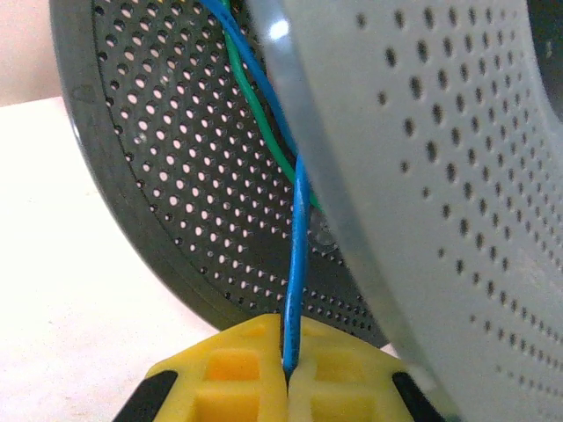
What's the camera depth reading for the surface at (32, 114)?
[A] 45.6 centimetres [B] 23.6 centimetres [C] 12.2 centimetres [D] 88.2 centimetres
A
quick q: the surface at (72, 258) farther from cam than the surface at (17, 352)?
[A] No [B] Yes
B
Tell me how far it is between the surface at (32, 114) and the surface at (17, 352).
[A] 17.7 centimetres [B] 32.4 centimetres
B
Need the farther of the surface at (78, 196) and the surface at (303, 369) from the camera.
[A] the surface at (303, 369) [B] the surface at (78, 196)
B
Q: distance between the surface at (72, 258) and the surface at (112, 231)?
[A] 2.2 centimetres [B] 4.6 centimetres
B
